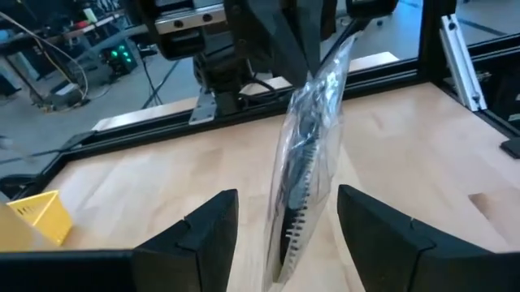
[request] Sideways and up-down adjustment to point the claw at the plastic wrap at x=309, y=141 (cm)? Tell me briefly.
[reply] Correction is 0.9 cm right and 2.2 cm up.
